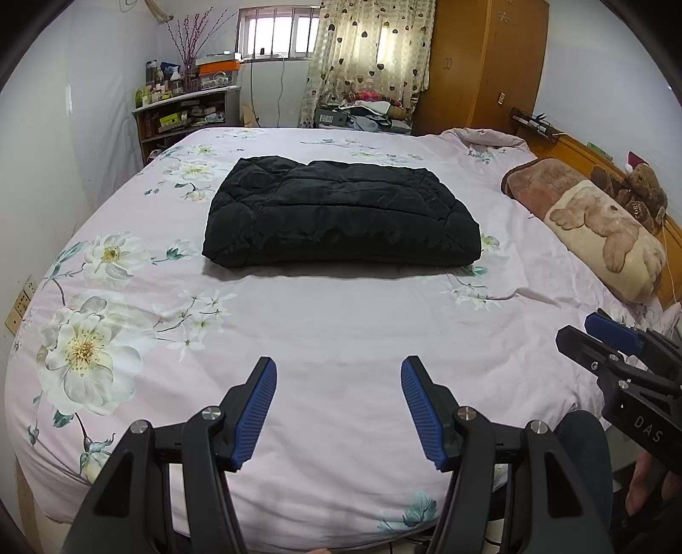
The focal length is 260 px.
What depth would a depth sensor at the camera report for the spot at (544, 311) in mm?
415mm.
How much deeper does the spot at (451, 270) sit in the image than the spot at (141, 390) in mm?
235mm.
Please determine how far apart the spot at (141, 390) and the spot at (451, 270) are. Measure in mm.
534mm.
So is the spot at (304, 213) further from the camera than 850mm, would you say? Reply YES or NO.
NO.
